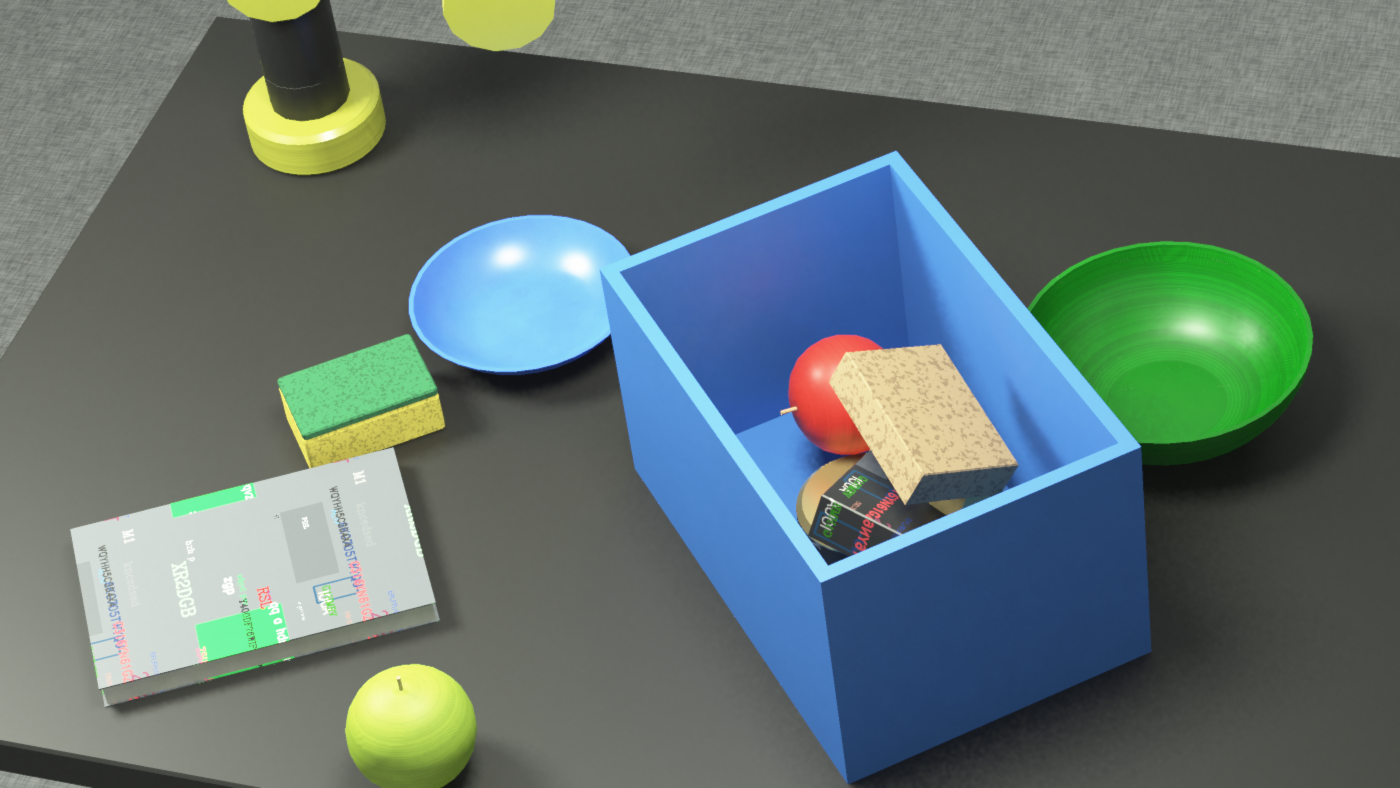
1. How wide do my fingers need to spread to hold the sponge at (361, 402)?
0.07 meters.
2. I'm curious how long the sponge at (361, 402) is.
0.09 meters.
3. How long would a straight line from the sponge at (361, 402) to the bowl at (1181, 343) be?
0.52 meters.
